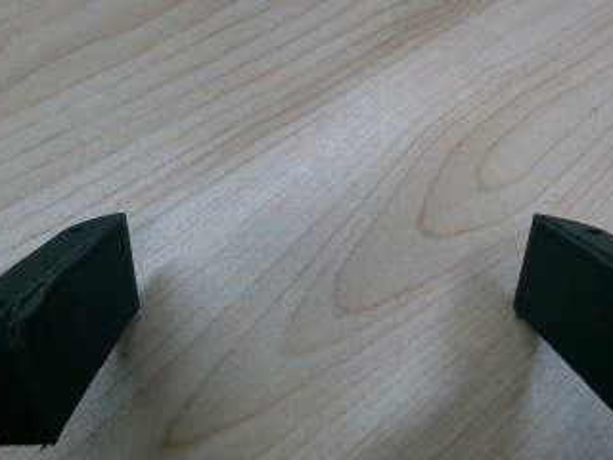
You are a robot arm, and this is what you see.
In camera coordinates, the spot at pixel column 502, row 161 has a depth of 11.8cm.
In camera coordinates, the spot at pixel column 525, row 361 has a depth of 9.4cm.
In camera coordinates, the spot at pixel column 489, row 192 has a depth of 11.2cm.
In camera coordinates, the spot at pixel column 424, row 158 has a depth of 11.6cm.
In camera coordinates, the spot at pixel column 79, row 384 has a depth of 6.7cm.
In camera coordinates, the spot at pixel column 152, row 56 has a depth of 13.0cm.
